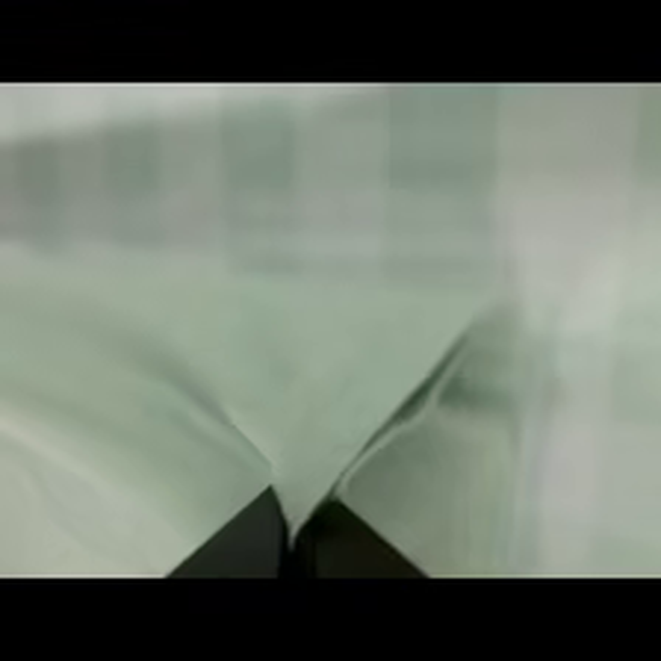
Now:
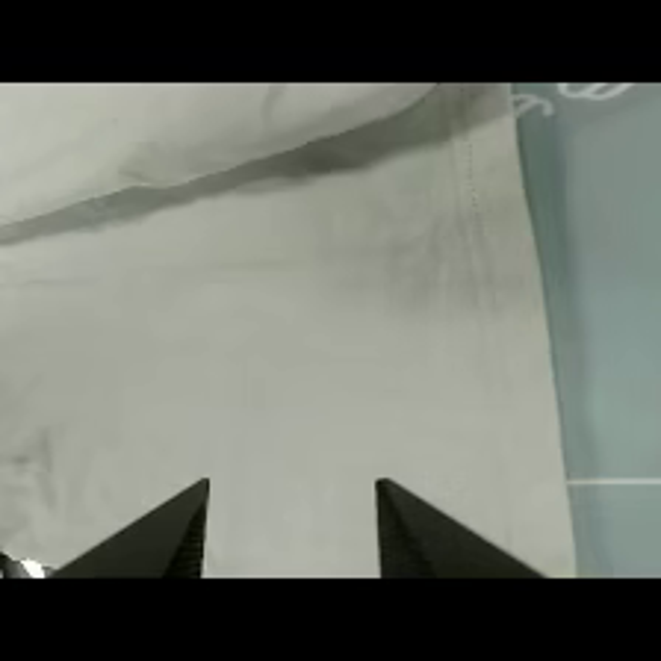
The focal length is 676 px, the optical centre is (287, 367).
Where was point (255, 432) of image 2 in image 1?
out of view
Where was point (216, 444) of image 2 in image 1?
out of view
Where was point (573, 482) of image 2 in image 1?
out of view
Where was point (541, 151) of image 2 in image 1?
out of view
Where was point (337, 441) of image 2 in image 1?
out of view
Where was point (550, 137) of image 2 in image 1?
out of view
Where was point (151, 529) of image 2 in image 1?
on the gripper
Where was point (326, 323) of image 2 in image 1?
out of view
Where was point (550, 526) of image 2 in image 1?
out of view
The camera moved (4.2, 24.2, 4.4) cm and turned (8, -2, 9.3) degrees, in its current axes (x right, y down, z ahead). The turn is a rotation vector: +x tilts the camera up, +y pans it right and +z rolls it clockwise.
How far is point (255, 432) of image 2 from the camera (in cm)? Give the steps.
In image 1: out of view, so can't triangulate
Depth by eye ≈ 30.8 cm
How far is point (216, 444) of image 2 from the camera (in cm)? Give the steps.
In image 1: out of view, so can't triangulate
Depth by eye ≈ 32.5 cm
